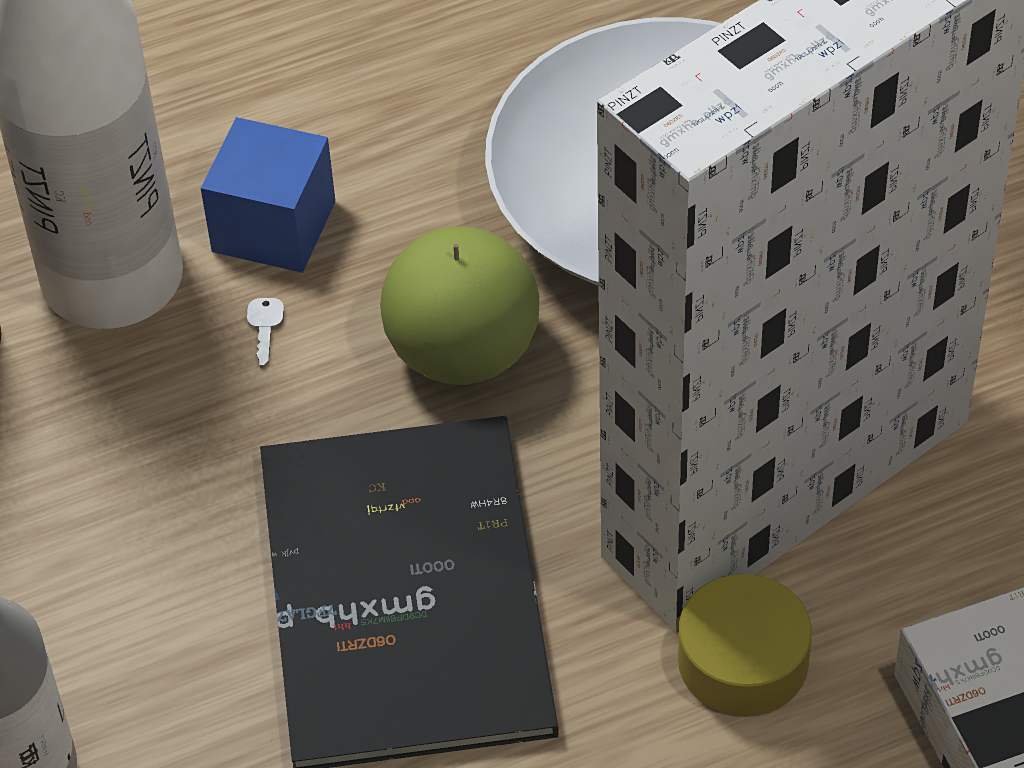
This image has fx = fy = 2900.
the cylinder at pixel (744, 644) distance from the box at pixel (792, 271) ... 21 cm
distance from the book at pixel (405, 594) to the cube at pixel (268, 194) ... 24 cm
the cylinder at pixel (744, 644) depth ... 135 cm
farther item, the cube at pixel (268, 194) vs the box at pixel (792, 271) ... The cube
